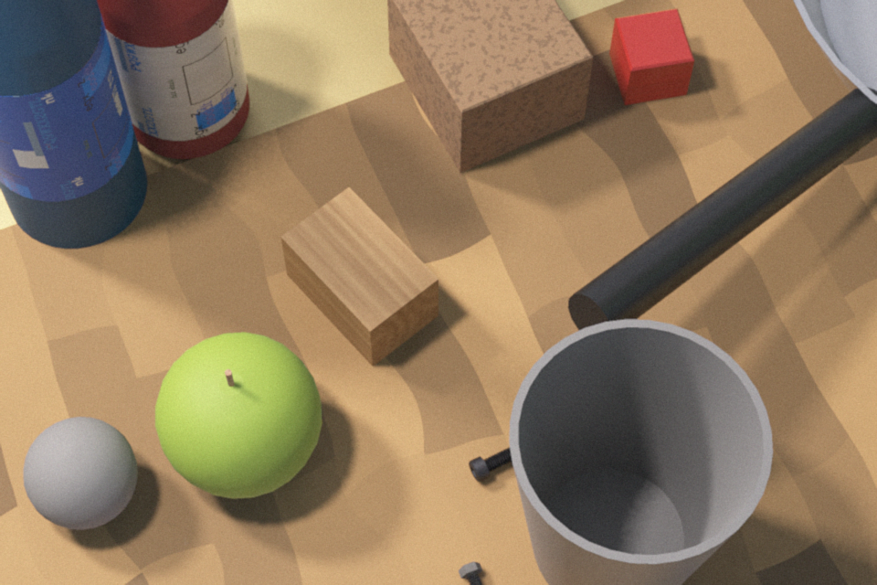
> does the cube seen at [651, 57] exceed 900 mm in distance from the camera
True or false?
False
> Tell me the distance between the camera and the ball seen at [79, 473]. Measure in millimeters. Tell me briefly.
Looks like 628 mm.
> I'd like the distance from the camera to the box seen at [490, 71]. Measure in millimeters. Tell me briefly.
Estimated at 701 mm.
